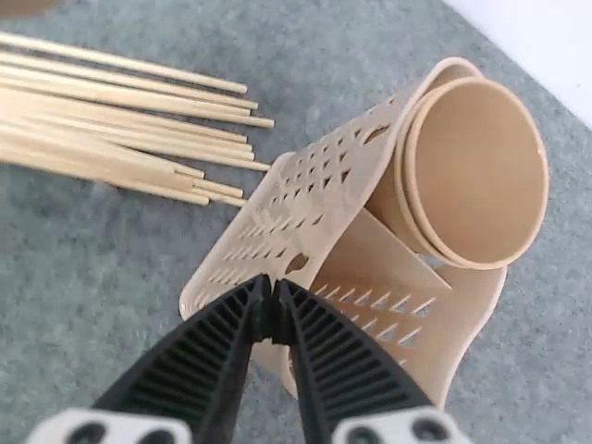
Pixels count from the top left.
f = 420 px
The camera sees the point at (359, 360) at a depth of 9.7 centimeters.
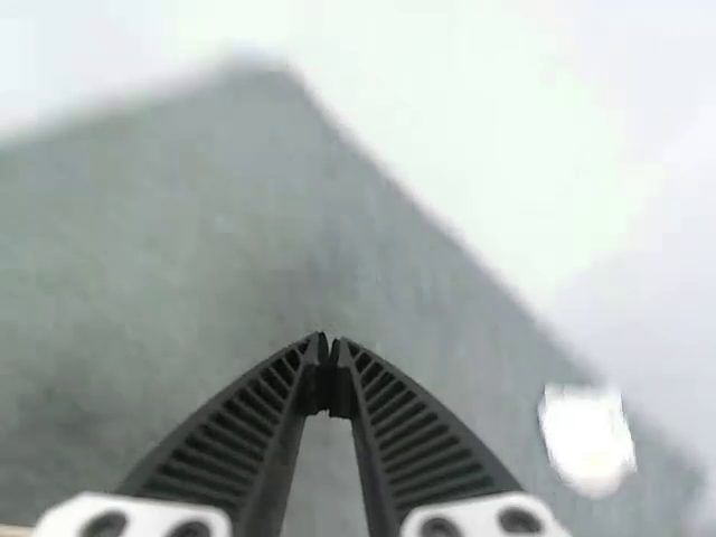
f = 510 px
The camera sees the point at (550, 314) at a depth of 47.7 centimeters.
